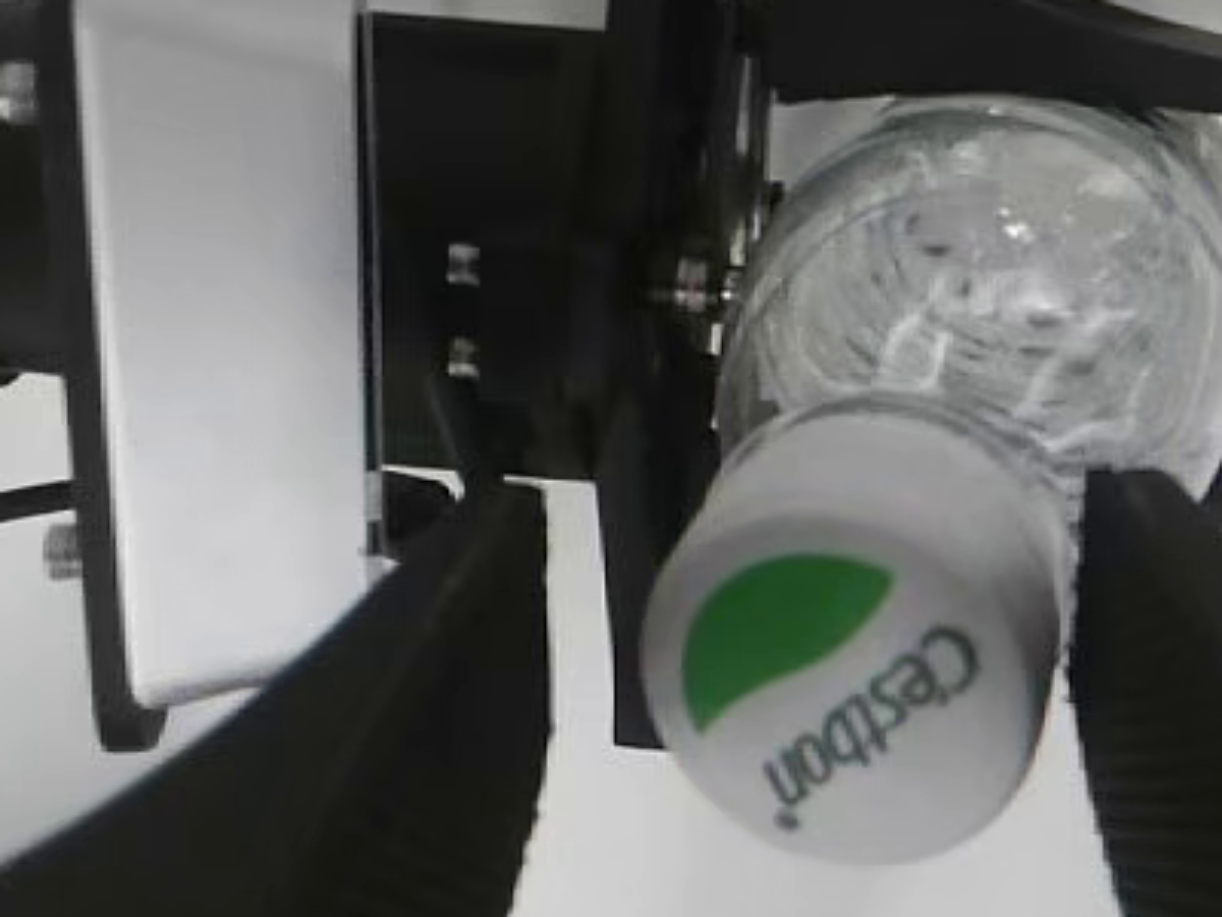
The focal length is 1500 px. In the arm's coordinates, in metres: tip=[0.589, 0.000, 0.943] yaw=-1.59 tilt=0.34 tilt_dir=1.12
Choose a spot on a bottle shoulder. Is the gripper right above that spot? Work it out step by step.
Bottle shoulder: at (991, 285)
Where the gripper would land: (814, 585)
Error right in the picture: about 0.005 m
Error up in the picture: about 0.011 m
Picture right, in the arm's axes = (cos(yaw), sin(yaw)) = (cos(-1.59), sin(-1.59)) = (-0.019, -1.000)
Picture up, in the arm's axes = (-sin(yaw), cos(yaw)) = (1.000, -0.019)
Move = error right * picture right + error up * picture up = 0.005 * (-0.019, -1.000) + 0.011 * (1.000, -0.019) = (0.011, -0.005) m
Goal = tip + move = (0.589, 0.000) + (0.011, -0.005) = (0.600, -0.005) m
Distance to move = sqrt(0.011^2 + (-0.005)^2) = 0.012 m
Lined up (within 0.02 m)? 0.012 < 0.02, so yes
